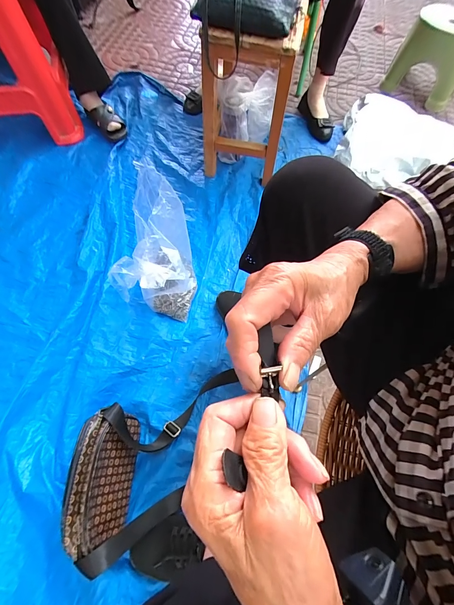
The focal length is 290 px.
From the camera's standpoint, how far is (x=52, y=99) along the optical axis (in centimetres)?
86.2

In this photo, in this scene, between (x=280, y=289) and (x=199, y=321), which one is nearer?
(x=280, y=289)

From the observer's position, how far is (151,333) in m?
0.711

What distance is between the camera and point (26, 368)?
0.667m

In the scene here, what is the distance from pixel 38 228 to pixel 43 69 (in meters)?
0.445

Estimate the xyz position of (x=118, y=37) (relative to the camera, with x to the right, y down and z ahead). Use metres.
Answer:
(-0.454, -1.105, 1.208)

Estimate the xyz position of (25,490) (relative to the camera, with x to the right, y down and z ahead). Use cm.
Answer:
(-38.0, 35.3, 54.5)

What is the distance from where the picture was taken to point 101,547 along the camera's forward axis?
1.513ft

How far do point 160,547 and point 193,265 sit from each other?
2.032ft

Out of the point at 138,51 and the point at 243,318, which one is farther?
the point at 138,51

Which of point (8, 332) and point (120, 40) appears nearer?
point (8, 332)

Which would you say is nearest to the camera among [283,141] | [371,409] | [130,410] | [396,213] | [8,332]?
[396,213]

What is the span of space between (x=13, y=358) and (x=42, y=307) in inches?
5.25

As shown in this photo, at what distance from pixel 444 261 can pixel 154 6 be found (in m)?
1.757

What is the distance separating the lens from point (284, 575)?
0.399 ft

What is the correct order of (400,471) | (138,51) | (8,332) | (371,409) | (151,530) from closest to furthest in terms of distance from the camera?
1. (400,471)
2. (371,409)
3. (151,530)
4. (8,332)
5. (138,51)

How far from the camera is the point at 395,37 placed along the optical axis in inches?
48.79

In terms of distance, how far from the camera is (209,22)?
0.609 meters

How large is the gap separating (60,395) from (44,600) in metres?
0.347

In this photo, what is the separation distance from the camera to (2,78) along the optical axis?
3.343ft

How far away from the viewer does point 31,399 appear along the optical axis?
24.32 inches

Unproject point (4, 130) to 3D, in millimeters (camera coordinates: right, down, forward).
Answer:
(-726, -561, 943)

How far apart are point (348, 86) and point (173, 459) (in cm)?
145.4
